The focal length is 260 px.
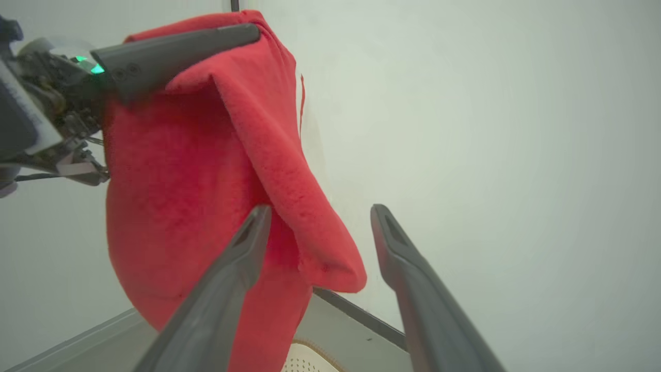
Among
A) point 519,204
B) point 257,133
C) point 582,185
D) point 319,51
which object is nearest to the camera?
point 257,133

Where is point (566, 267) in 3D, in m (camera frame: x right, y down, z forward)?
(0.385, 0.102, 0.398)

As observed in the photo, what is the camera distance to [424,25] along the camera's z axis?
1.440 feet

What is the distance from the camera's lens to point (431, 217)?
527 mm

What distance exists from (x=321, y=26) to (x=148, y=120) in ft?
1.884

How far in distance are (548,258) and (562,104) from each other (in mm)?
245

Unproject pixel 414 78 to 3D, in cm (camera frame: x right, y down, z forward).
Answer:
(15.8, -24.1, 47.6)

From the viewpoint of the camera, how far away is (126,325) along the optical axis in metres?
0.734

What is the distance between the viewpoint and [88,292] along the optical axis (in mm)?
663

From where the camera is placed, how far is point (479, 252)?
48.2 cm

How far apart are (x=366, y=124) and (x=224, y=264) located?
540mm

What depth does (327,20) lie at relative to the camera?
21.96 inches

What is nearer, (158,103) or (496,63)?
(158,103)

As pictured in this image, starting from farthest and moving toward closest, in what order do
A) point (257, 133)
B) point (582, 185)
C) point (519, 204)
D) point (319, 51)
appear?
1. point (319, 51)
2. point (519, 204)
3. point (582, 185)
4. point (257, 133)

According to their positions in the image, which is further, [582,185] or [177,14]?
[177,14]

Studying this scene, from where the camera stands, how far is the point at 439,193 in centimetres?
50.4

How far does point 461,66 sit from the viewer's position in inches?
16.58

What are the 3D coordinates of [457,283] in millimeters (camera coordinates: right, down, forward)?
(266, 163, 526)

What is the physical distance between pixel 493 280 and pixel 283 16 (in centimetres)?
77.3

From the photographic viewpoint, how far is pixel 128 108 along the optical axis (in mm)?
131

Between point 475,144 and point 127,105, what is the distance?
18.88 inches

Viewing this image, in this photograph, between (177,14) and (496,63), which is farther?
(177,14)

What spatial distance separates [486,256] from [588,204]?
17.6 centimetres
